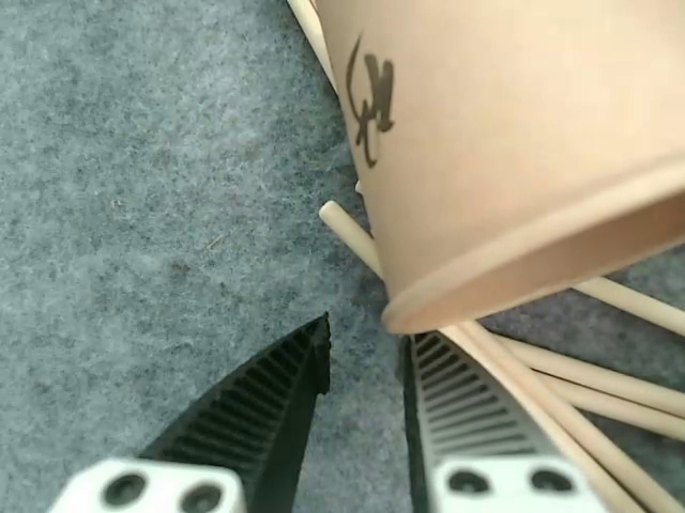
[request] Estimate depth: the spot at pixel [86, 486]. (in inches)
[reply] Approx. 2.7 in.
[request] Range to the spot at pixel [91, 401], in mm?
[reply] Approx. 145 mm.
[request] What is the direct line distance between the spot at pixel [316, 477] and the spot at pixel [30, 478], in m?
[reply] Approx. 0.089 m.
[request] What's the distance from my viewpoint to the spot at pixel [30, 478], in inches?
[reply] Approx. 5.8 in.
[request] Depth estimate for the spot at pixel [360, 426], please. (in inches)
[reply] Approx. 5.2 in.
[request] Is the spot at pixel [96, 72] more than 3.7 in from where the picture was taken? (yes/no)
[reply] Yes.
